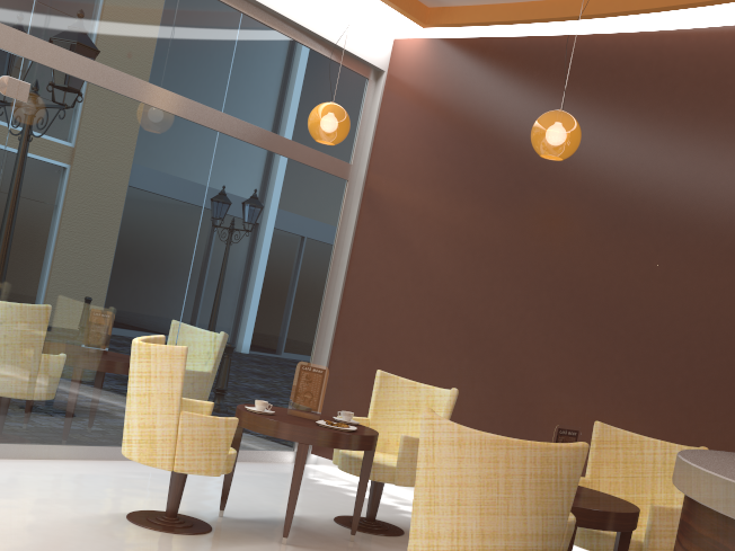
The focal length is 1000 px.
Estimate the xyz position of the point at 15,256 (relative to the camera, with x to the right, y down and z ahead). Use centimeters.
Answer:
(-221, -12, 638)

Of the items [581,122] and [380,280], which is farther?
[380,280]

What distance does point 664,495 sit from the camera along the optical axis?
567 centimetres

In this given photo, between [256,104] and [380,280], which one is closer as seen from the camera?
[256,104]

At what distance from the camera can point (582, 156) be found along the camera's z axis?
7.50 m

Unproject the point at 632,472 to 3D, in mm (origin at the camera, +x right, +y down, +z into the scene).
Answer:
(1580, 1173, 5841)

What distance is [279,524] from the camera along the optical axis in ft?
20.0

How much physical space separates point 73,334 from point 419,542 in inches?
137

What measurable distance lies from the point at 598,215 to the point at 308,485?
2999mm

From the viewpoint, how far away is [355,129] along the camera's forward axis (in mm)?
8753

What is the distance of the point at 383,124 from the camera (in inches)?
346

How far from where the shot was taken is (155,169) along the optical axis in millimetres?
7141

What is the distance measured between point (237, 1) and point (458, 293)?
2.78 meters

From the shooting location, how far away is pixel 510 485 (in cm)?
398

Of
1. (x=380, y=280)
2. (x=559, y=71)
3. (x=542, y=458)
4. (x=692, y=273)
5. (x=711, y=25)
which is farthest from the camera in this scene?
(x=380, y=280)

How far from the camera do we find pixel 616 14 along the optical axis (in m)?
7.26

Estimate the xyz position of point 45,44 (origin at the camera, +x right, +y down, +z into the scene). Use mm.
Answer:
(-1991, -1425, 6370)

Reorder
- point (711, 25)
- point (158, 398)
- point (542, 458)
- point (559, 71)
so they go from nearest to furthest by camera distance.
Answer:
1. point (542, 458)
2. point (158, 398)
3. point (711, 25)
4. point (559, 71)

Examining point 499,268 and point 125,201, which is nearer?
point 125,201

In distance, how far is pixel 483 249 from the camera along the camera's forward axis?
794cm

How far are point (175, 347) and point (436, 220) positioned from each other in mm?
3507

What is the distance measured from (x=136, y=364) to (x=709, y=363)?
3.65 metres

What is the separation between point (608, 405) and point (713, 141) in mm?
1947
